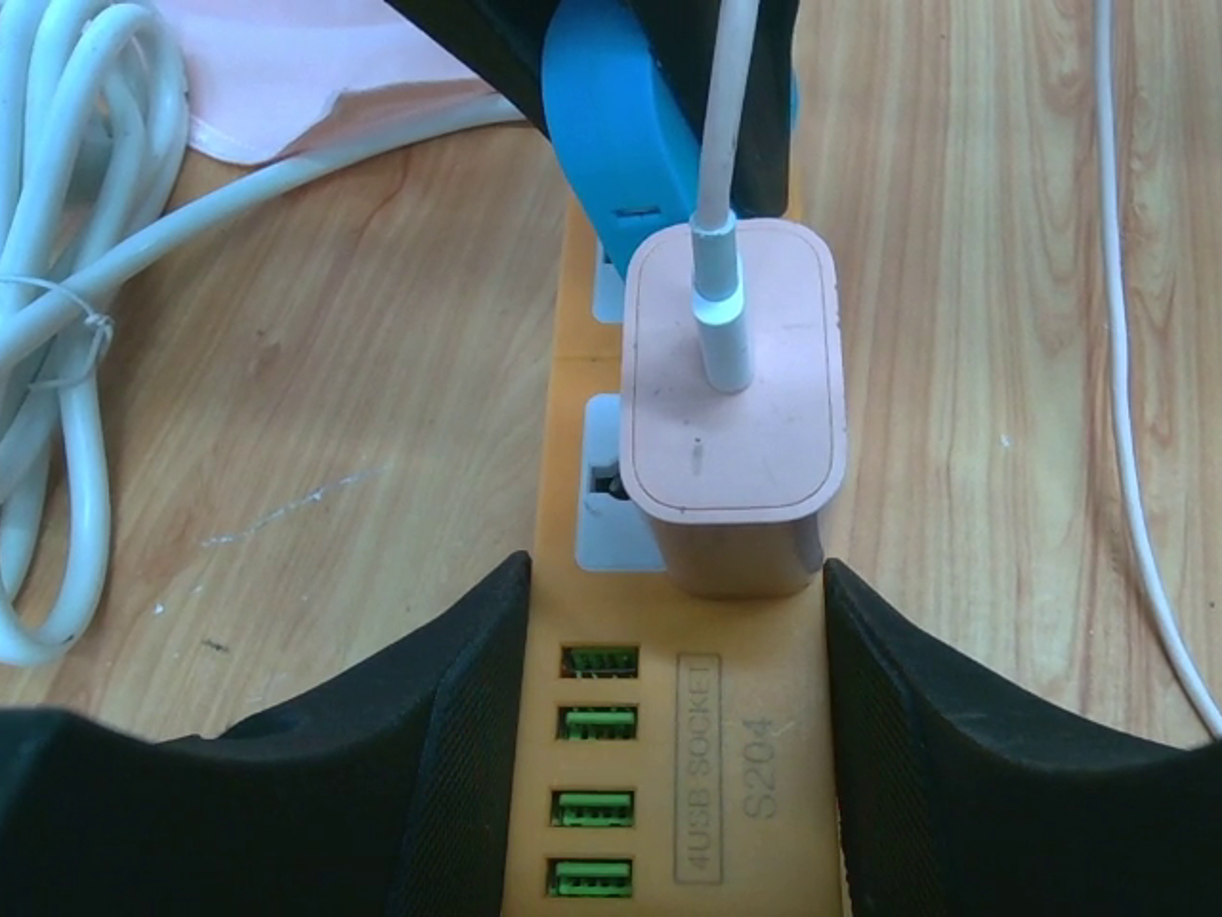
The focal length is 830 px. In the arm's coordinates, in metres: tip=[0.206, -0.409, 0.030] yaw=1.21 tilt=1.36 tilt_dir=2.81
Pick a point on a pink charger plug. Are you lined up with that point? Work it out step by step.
Pink charger plug: at (732, 459)
Where the gripper would land if it went straight down: (684, 569)
Gap right in the image ≈ 0.011 m
Gap up in the image ≈ -0.007 m, after correcting for the viewing angle (in raw pixels, the point is above the landing spot)
Image right, in the arm's axes = (cos(yaw), sin(yaw)) = (cos(1.21), sin(1.21)) = (0.353, 0.936)
Image up, in the arm's axes = (-sin(yaw), cos(yaw)) = (-0.936, 0.353)
Move = gap right × image right + gap up × image up = 0.011 × (0.353, 0.936) + (-0.007) × (-0.936, 0.353) = (0.010, 0.008) m
Goal = tip + move = (0.206, -0.409) + (0.010, 0.008) = (0.216, -0.401) m
Length of the move = √(0.010² + 0.008²) = 0.013 m
Lined up (within 0.02 m)? 0.013 < 0.02, so yes
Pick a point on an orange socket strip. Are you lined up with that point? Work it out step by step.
Orange socket strip: at (726, 845)
Where the gripper would land if it went straight down: (684, 569)
Gap right in the image ≈ 0.008 m
Gap up in the image ≈ -0.047 m
Image right, in the arm's axes = (cos(yaw), sin(yaw)) = (cos(1.21), sin(1.21)) = (0.353, 0.936)
Image up, in the arm's axes = (-sin(yaw), cos(yaw)) = (-0.936, 0.353)
Move = gap right × image right + gap up × image up = 0.008 × (0.353, 0.936) + (-0.047) × (-0.936, 0.353) = (0.047, -0.009) m
Goal = tip + move = (0.206, -0.409) + (0.047, -0.009) = (0.253, -0.418) m
Length of the move = √(0.047² + (-0.009)²) = 0.048 m
Lined up (within 0.02 m)? 0.048 ≥ 0.02, so no
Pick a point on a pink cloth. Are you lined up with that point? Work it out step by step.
Pink cloth: at (312, 71)
Where the gripper would land if it went straight down: (684, 569)
Gap right in the image ≈ -0.113 m
Gap up in the image ≈ 0.156 m
Image right, in the arm's axes = (cos(yaw), sin(yaw)) = (cos(1.21), sin(1.21)) = (0.353, 0.936)
Image up, in the arm's axes = (-sin(yaw), cos(yaw)) = (-0.936, 0.353)
Move = gap right × image right + gap up × image up = -0.113 × (0.353, 0.936) + 0.156 × (-0.936, 0.353) = (-0.186, -0.051) m
Goal = tip + move = (0.206, -0.409) + (-0.186, -0.051) = (0.020, -0.460) m
Length of the move = √((-0.186)² + (-0.051)²) = 0.193 m
Lined up (within 0.02 m)? 0.193 ≥ 0.02, so no
